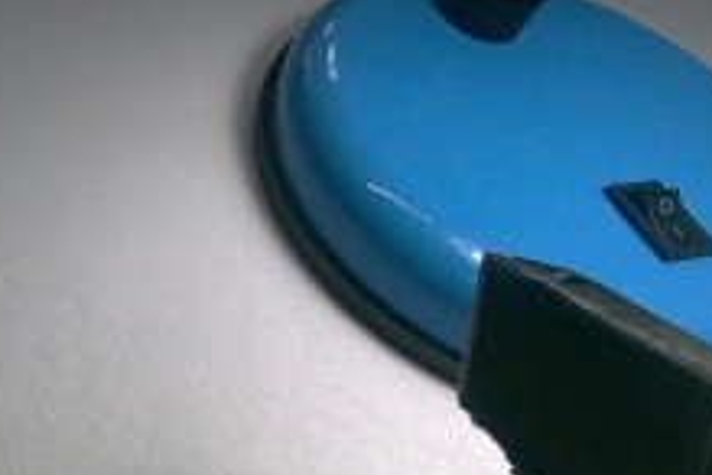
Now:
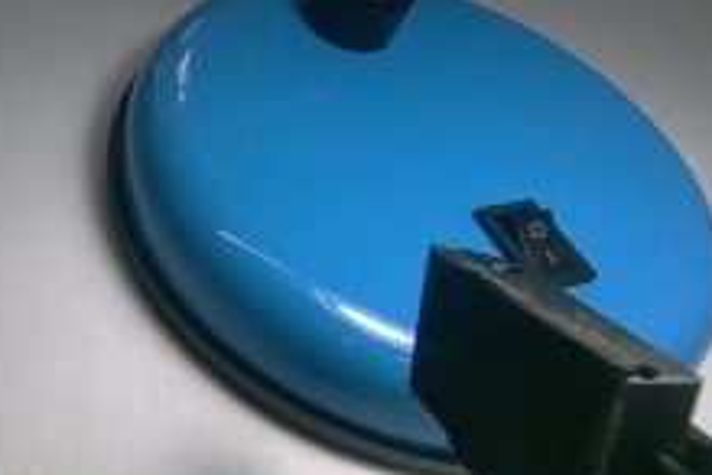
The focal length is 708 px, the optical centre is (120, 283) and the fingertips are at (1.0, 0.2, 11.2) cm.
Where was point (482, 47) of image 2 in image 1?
[609, 44]
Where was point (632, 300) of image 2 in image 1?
out of view
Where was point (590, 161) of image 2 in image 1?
[711, 150]
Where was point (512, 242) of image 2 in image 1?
[642, 216]
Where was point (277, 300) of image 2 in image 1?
[417, 245]
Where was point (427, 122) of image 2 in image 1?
[557, 107]
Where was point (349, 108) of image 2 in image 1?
[485, 92]
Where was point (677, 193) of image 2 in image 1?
out of view
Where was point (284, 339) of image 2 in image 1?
[425, 282]
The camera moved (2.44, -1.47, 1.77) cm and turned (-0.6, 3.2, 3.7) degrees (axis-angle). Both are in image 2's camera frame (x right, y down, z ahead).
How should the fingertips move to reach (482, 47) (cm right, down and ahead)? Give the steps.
Match in image 1: (609, 44)
Lens distortion: small
With the camera's turn undone = (609, 44) rotated by (0.6, -3.2, -3.7) degrees = (539, 15)
Shift in x = 539 − 482 = 57 px
Pixels from centre = 539 − 120 = 419 px
Depth = (focal length × move right − pixels from centre × move ahead) / shift = (708 × 2.44 − 419 × 1.77) / 57 = (1727.52 − 741.63) / 57 = 985.89 / 57 = 17.3 cm
Right of the camera = (x − centre x) × depth / focal length = (482 − 120) × 17.3 / 708 = 8.8 cm
Down from the camera = (y − centre y) × depth / focal length = (47 − 283) × 17.3 / 708 = -5.8 cm
Offset = (right, down, depth) − fingertips = (8.8, -5.8, 17.3) − (1.0, 0.2, 11.2) = (7.8, -6.0, 6.1) cm
Between the fingers? no
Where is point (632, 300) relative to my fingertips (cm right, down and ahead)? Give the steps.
Match in image 1: out of view, so can't triangulate
Depth ≈ 13.4 cm
Right of the camera = (x − centre x) × depth / focal length = (632 − 120) × 13.4 / 708 = 9.7 cm
Down from the camera = (y − centre y) × depth / focal length = (300 − 283) × 13.4 / 708 = 0.3 cm
Offset = (right, down, depth) − fingertips = (9.7, 0.3, 13.4) − (1.0, 0.2, 11.2) = (8.7, 0.1, 2.2) cm
Between the fingers? no
